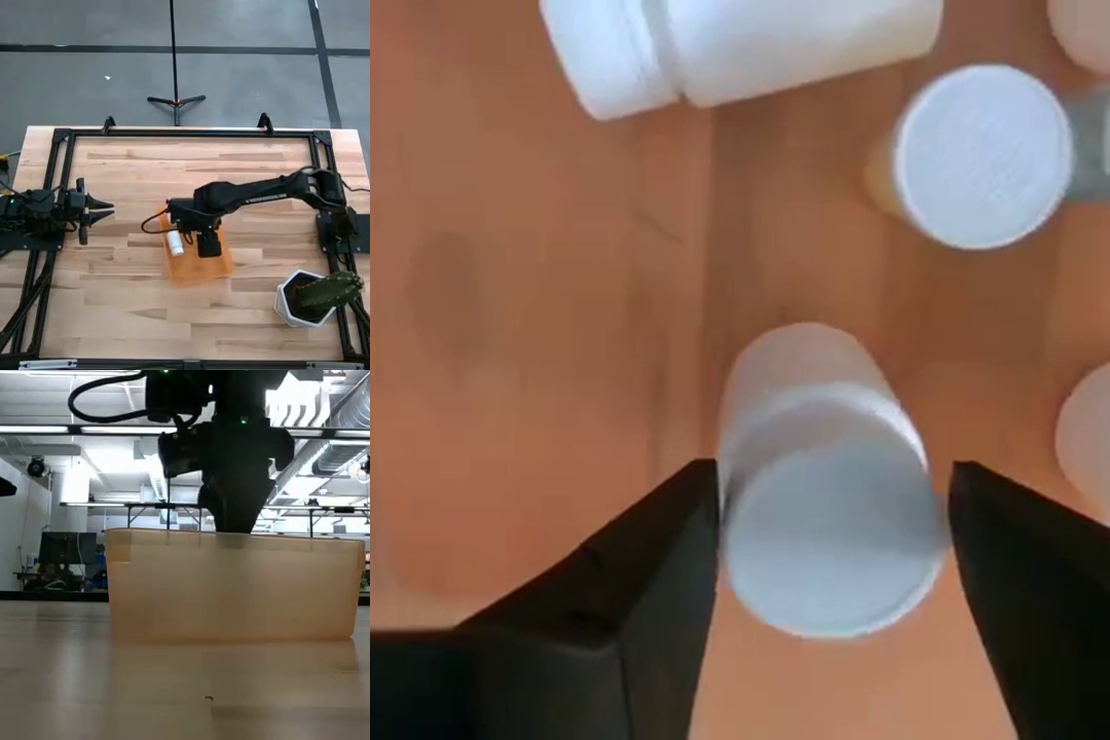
What lateral offset separates the upright pill bottle located at (816, 490) from the gripper's fingertips?
Answer:
Looks like 0.006 m to the left.
